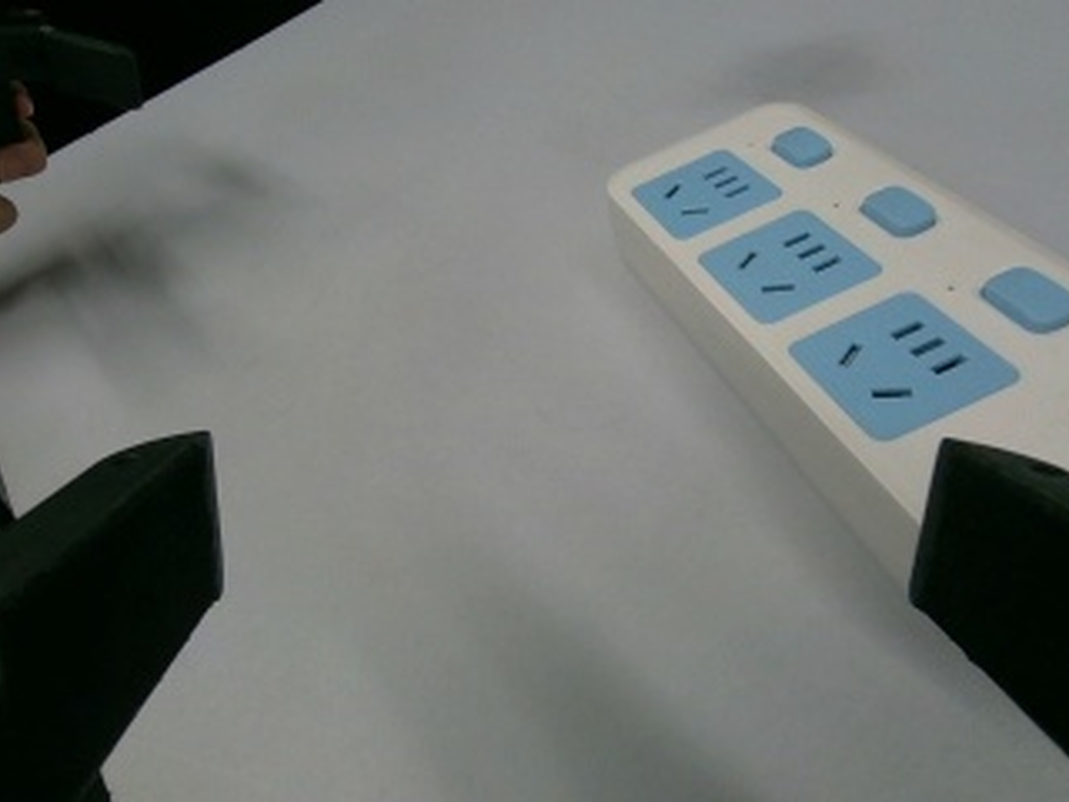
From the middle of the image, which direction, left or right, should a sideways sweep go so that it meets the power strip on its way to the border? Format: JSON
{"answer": "right"}
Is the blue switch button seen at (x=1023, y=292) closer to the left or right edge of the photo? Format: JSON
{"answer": "right"}
